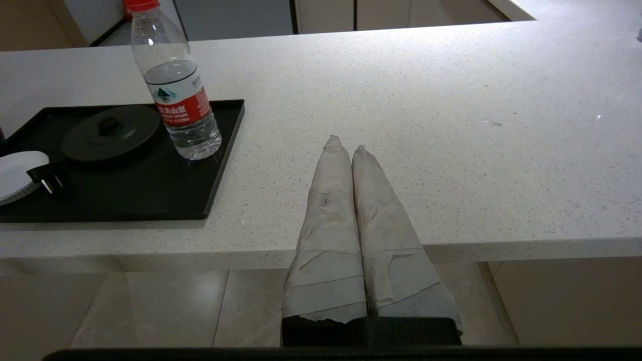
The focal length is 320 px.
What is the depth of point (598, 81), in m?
0.528
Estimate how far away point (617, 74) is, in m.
0.540
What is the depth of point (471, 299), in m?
1.106
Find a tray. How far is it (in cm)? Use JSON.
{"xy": [150, 190], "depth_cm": 41.4}
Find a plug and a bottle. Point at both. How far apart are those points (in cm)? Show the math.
Plug: pixel (48, 181), depth ≈ 40.6 cm
Bottle: pixel (180, 95), depth ≈ 38.2 cm
Gap in the image plane ≈ 20.8 cm
Depth gap = 40.6 − 38.2 = 2.4 cm
Distance = √(gap in the image plane² + depth gap²) = √(20.8² + 2.4²) = 20.9 cm
